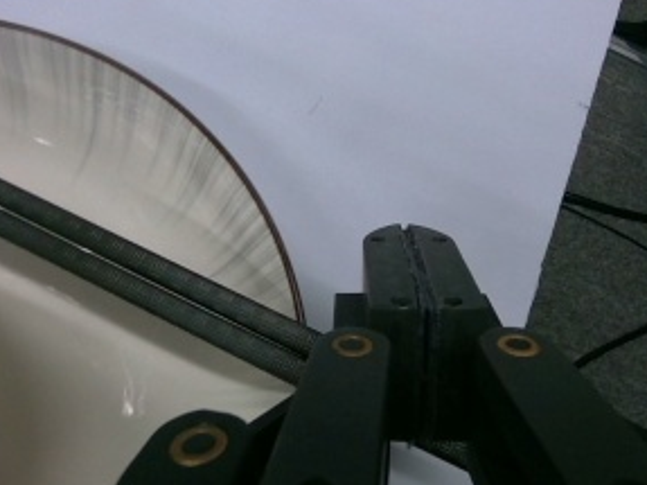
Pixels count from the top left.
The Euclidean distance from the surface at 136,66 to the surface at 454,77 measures 0.104 metres.
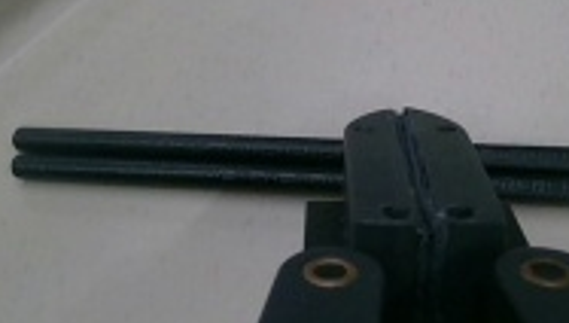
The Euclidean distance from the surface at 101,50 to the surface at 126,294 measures 0.048 metres.
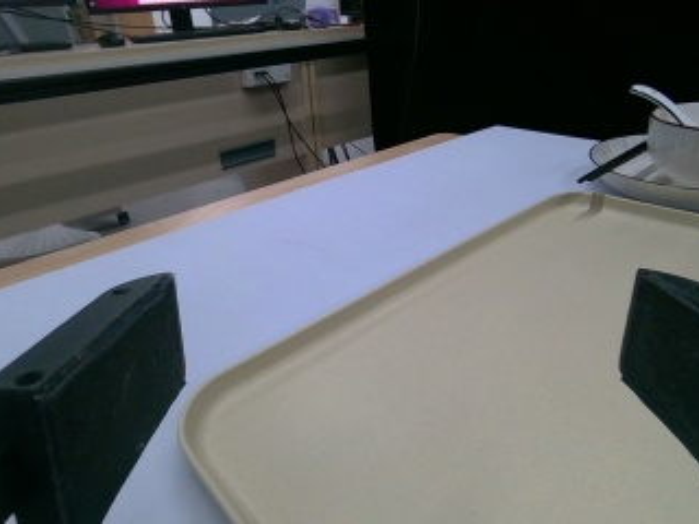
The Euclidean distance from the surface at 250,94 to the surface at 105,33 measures 0.439 metres.
